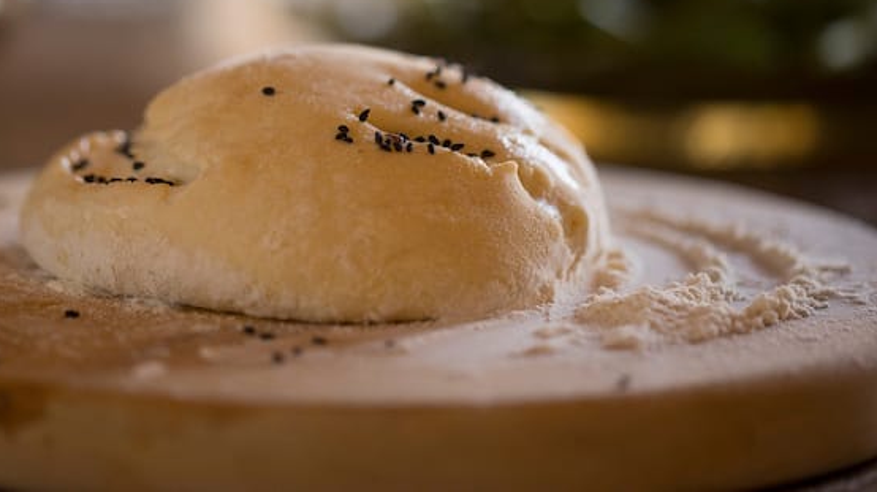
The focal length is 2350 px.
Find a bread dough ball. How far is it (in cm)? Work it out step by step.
Location: (325, 193)
Endpoints: (26, 203), (600, 193)
Apparent size = √((600 - 26)² + (203 - 193)²) = 574 px
True size ≈ 13.5 cm
Distance from the camera = focal length × true size / apparent size = 2350 × 13.5 / 574 = 55.3 cm
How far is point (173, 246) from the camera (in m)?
0.543
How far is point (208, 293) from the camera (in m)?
0.539
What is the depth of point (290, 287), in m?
0.531
